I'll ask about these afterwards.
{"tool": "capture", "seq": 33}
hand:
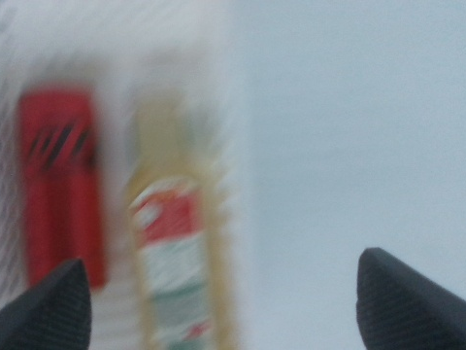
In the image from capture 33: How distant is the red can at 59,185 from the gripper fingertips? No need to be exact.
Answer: ~7 inches
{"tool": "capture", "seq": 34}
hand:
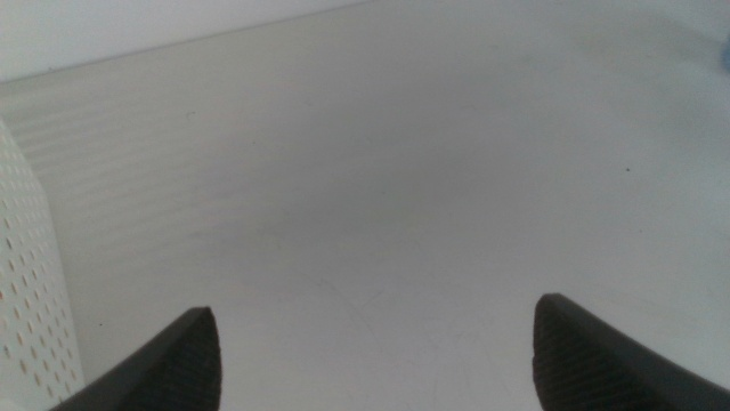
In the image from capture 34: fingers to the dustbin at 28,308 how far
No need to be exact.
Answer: ~10 inches
